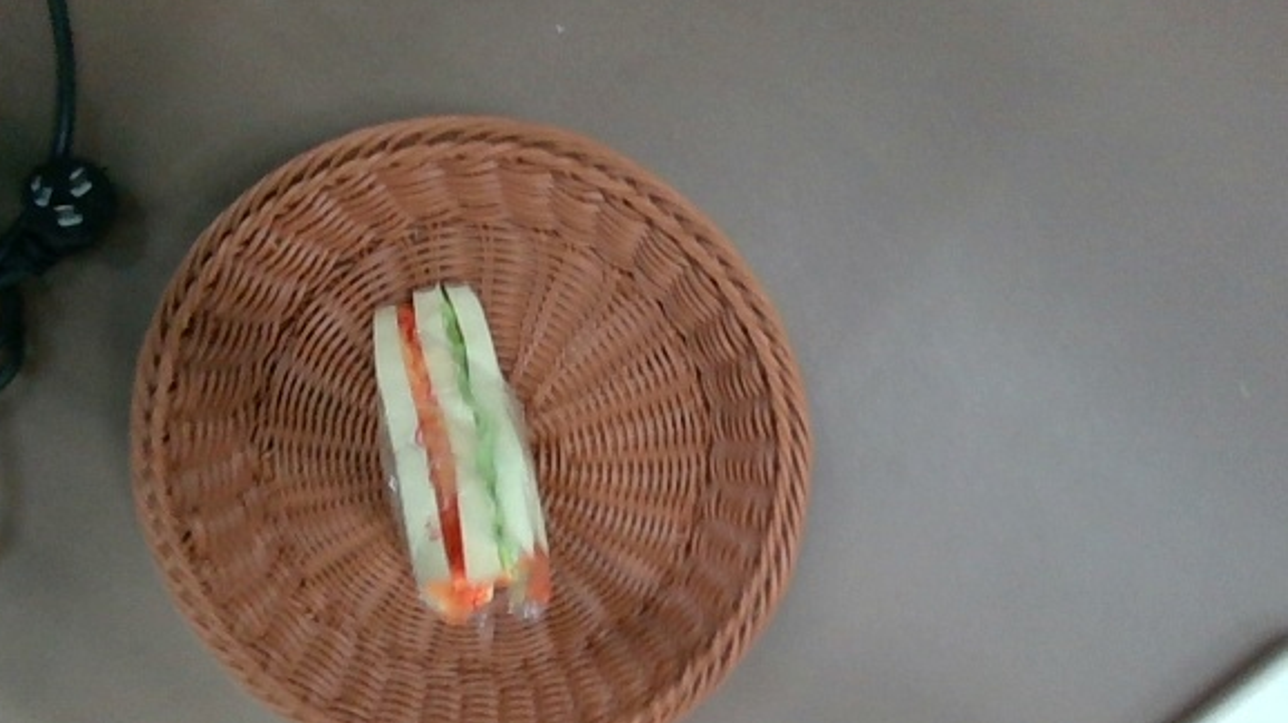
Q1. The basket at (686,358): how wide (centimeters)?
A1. 28.7cm

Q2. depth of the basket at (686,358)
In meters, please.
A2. 0.404m

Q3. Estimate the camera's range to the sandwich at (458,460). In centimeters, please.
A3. 32.5cm

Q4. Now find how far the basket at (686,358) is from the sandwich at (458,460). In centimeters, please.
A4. 13.4cm

